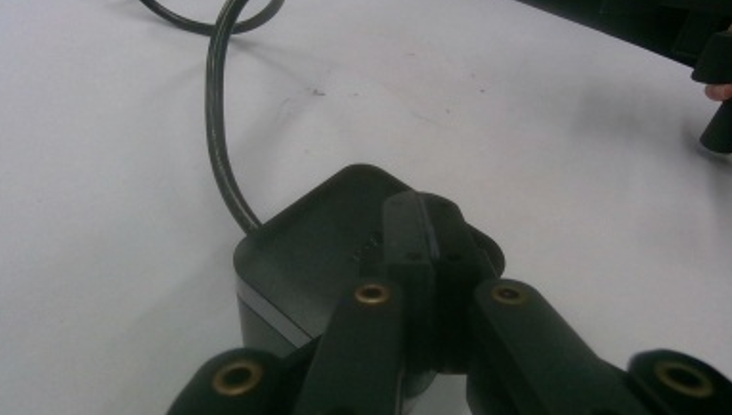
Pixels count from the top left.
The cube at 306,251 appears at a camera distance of 10.9 cm.
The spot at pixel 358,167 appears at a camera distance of 13.7 cm.
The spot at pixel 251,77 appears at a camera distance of 26.6 cm.
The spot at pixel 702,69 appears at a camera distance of 18.9 cm.
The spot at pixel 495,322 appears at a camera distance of 6.4 cm.
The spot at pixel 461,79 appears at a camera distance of 31.5 cm.
